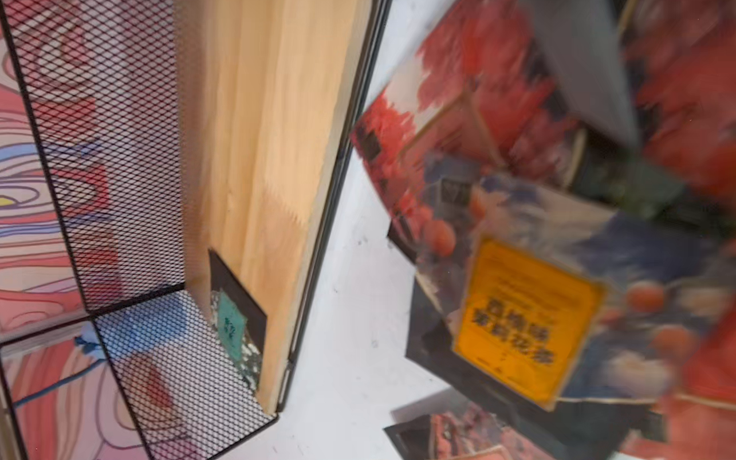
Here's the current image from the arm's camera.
Prompt: How far away does pixel (x=350, y=301) sit from the point where this was shot in millimetres? Leave out the unit.
Response: 214

Prompt: is pixel (x=392, y=303) more distant from the lens than pixel (x=456, y=384)
Reply YES or NO.
Response: YES

Prompt: Estimate depth: pixel (x=431, y=329). Give it in millimetres. Leave out the unit.
Response: 152

Prompt: How much is the distance from pixel (x=350, y=301) to pixel (x=519, y=138) in millimetres? Leave out the unit.
Response: 130

Prompt: Distance, pixel (x=596, y=404) to pixel (x=431, y=329) in millimetres? Leave out the unit.
Response: 61

Prompt: i need the depth for pixel (x=614, y=154)
Give it in millimetres. Leave out the unit.
Response: 99

Prompt: How far does the camera sit from pixel (x=596, y=404) in millimetres? Leave out the unit.
Response: 112

